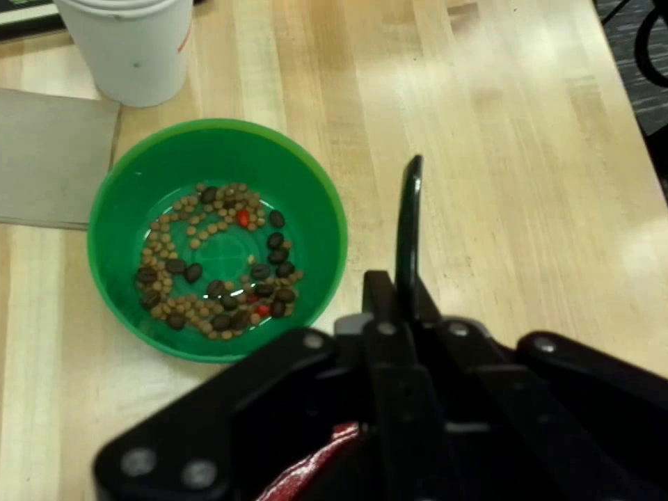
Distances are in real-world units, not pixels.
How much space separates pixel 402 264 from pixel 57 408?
0.20 m

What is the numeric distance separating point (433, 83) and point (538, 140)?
0.273 ft

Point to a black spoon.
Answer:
(409, 216)

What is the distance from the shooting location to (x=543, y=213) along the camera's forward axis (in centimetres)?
34.6

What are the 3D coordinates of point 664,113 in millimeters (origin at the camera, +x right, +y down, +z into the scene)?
(1073, -448, 1732)

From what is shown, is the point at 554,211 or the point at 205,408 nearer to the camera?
the point at 205,408

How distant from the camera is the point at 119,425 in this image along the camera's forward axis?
0.25m

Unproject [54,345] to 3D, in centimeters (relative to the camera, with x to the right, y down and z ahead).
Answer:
(-14.7, 5.0, 26.0)

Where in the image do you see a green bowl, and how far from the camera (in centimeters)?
(309,187), 26.9 centimeters

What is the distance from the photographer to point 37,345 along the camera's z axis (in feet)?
0.85

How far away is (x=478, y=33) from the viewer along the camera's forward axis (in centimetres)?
38.5

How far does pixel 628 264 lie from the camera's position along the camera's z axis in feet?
1.14

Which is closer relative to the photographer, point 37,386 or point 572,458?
point 572,458

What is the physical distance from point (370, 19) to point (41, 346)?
302 millimetres

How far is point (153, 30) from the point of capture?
0.25 m

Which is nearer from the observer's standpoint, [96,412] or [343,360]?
[343,360]

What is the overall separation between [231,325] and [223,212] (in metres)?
0.06

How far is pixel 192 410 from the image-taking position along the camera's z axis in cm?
9.3

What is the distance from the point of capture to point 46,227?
0.28 m
